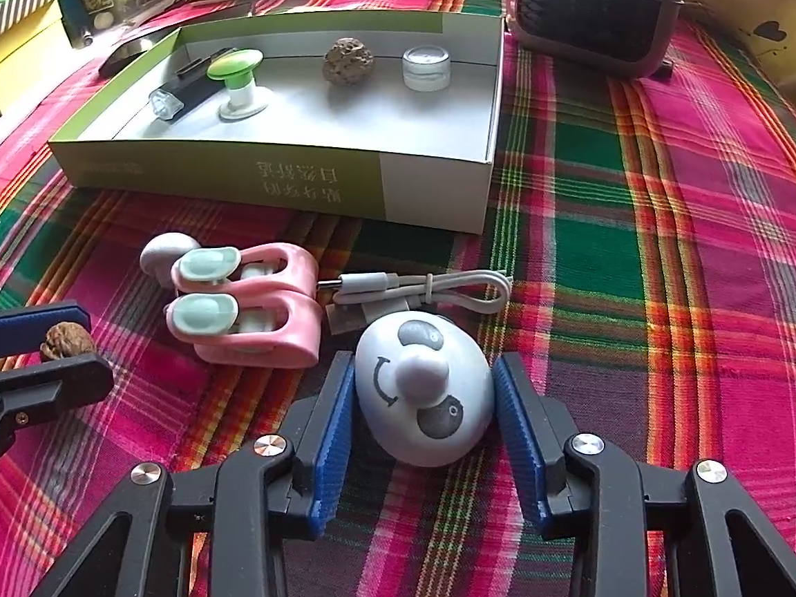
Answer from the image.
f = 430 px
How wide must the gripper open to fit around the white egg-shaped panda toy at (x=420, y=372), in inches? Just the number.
1.4
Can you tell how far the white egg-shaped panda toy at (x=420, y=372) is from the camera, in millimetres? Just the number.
101
